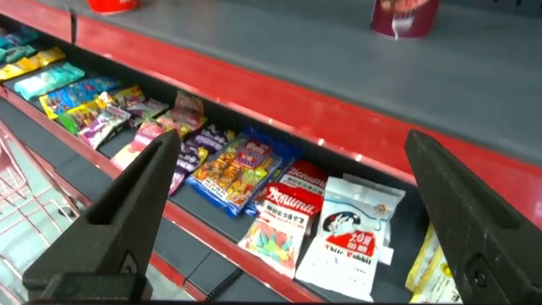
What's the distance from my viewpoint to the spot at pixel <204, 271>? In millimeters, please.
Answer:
Its depth is about 973 mm.
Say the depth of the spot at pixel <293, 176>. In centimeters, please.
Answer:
Estimated at 70.8 cm.
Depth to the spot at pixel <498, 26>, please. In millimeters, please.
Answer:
Roughly 355 mm from the viewpoint.
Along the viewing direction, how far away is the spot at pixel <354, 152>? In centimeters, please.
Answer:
Depth: 23.7 cm.
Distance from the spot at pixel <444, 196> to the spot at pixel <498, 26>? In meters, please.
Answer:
About 0.376 m apart.
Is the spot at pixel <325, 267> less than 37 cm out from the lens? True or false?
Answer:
false
